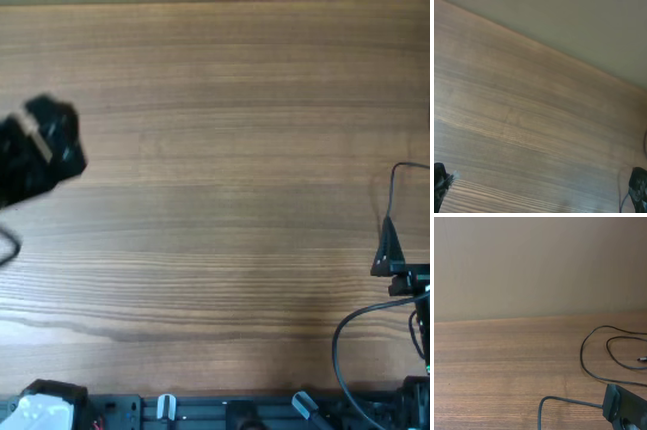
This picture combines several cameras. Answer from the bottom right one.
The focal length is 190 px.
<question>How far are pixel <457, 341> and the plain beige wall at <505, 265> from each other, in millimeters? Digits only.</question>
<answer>265</answer>
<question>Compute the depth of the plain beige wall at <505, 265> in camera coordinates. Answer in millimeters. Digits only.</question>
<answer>569</answer>
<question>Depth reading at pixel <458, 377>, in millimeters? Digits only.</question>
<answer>375</answer>
